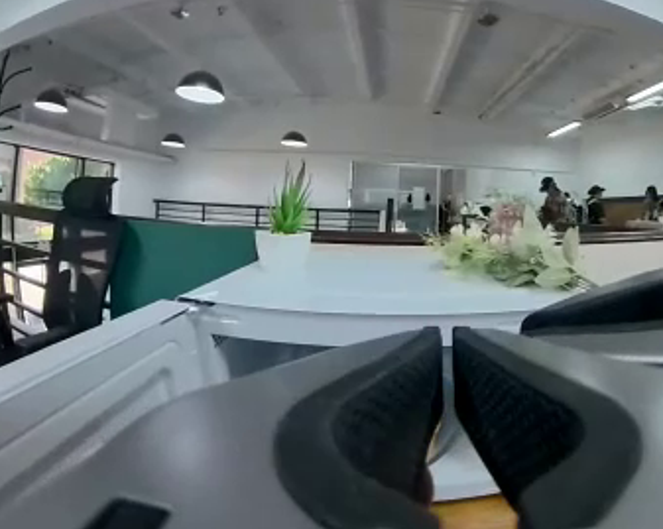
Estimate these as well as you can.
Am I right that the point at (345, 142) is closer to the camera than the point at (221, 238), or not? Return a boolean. False
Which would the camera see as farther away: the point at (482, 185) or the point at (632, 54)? The point at (482, 185)
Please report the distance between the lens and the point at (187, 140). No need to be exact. 5.5 m
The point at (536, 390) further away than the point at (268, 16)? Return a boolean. False
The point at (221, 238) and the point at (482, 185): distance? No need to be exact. 4.9 m
